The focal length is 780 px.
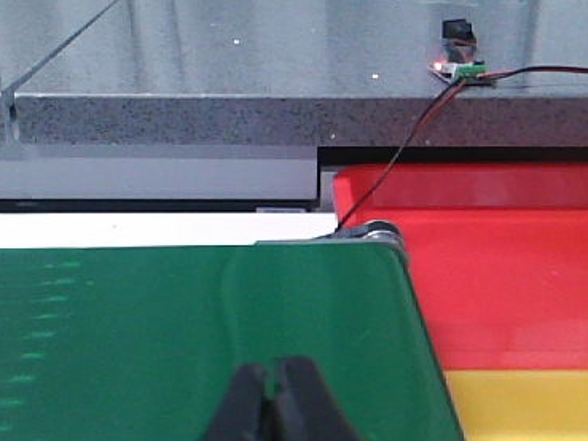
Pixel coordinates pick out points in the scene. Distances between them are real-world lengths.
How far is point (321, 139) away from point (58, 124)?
0.190m

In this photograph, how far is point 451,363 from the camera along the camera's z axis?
0.381 meters

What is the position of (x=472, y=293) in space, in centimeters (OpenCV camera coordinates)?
(11.1, 4.6, 49.6)

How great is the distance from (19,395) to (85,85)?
328mm

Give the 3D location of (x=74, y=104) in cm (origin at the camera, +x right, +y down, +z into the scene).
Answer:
(-15.6, -8.3, 55.2)

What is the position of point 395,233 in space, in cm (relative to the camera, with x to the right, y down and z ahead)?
(5.4, 0.7, 42.1)

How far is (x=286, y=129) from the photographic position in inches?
22.23

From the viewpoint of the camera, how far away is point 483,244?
554 mm

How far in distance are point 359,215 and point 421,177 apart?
71mm

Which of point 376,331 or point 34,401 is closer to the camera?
point 34,401

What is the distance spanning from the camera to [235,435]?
0.295ft

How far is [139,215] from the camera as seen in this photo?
0.602m

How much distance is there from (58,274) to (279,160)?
0.246 m

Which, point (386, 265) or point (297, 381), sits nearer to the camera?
point (297, 381)

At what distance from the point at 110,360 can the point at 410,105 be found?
1.039 feet

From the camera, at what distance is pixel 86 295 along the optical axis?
1.187 feet

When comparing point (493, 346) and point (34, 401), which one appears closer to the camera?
point (34, 401)

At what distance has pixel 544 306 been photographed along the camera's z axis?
48.3 centimetres

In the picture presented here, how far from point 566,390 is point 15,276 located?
267 millimetres

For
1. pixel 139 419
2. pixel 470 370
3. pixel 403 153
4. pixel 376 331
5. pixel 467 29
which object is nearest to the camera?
pixel 139 419

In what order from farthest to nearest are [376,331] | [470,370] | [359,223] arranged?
[359,223] > [470,370] > [376,331]

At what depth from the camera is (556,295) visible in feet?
1.622

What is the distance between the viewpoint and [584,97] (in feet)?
1.818
